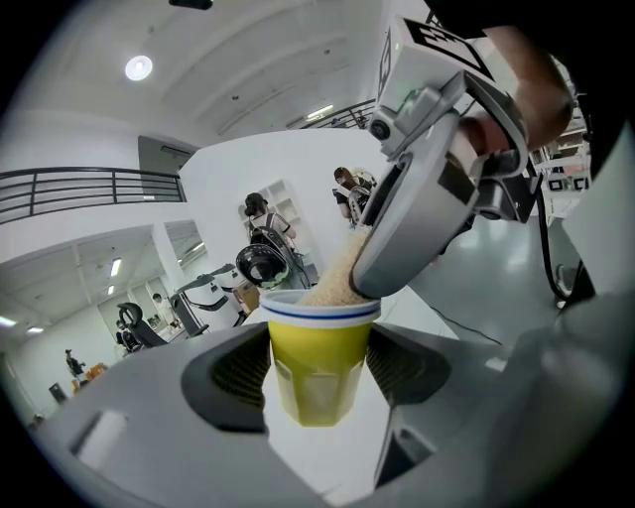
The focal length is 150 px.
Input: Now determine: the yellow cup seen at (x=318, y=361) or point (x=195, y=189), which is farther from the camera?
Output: Point (x=195, y=189).
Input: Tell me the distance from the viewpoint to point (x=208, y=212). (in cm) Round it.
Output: 262 centimeters.
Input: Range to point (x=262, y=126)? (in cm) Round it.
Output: 535 centimeters.
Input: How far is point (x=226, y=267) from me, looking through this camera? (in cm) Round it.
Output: 245 centimeters.
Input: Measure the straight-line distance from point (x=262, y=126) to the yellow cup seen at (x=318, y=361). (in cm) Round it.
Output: 812 centimeters.
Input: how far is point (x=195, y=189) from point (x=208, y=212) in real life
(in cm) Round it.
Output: 68 centimeters.
